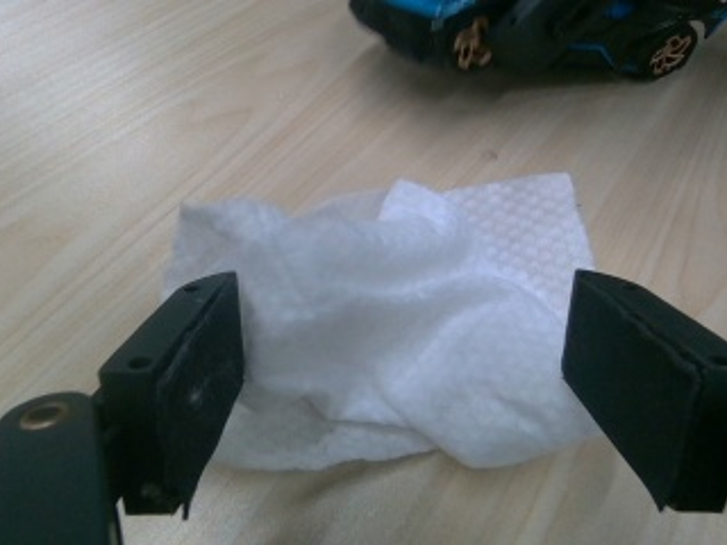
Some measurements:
Question: How far is point (366, 250) from me, looking through this camera?
Answer: 9.4cm

Question: Which is nearest the camera out of the car near (544, 28) and point (564, 264)?
Answer: point (564, 264)

Question: Depth reading at point (553, 121)?
Answer: 19.1cm

Question: the depth at the crumpled white wipe near (410, 330)?
Answer: 10.2cm

